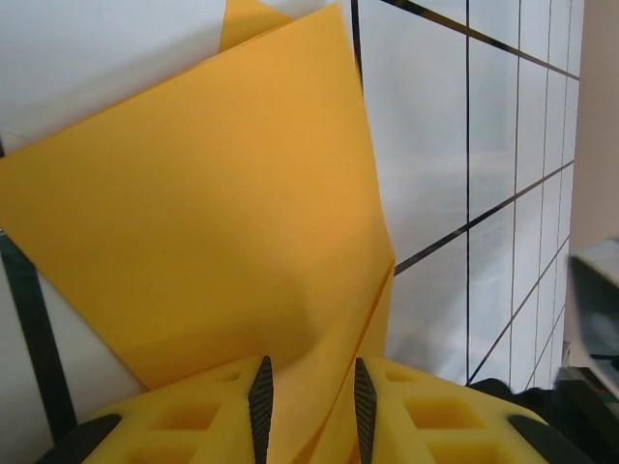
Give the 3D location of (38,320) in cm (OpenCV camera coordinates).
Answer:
(-4.4, 1.4, 6.2)

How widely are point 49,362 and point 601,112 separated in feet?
2.181

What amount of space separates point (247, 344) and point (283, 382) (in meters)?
0.019

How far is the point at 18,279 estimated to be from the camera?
0.197 feet

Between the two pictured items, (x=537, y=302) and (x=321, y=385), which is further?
(x=537, y=302)

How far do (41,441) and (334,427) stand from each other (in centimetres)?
8.4

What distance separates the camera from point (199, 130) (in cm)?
8.0

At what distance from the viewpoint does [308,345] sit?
0.364 feet

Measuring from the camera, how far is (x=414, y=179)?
0.521 feet

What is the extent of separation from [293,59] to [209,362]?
7.8 centimetres

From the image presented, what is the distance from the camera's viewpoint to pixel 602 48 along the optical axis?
0.504 metres

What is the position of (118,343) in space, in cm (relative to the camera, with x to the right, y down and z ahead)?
(-3.6, 2.1, 7.2)

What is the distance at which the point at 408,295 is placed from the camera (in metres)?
0.163

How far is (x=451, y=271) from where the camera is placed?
0.199 metres

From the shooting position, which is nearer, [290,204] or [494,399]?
[494,399]

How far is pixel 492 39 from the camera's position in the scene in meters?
0.218

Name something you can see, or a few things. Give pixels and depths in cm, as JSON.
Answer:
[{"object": "sheet", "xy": [213, 213], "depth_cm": 8.4}]
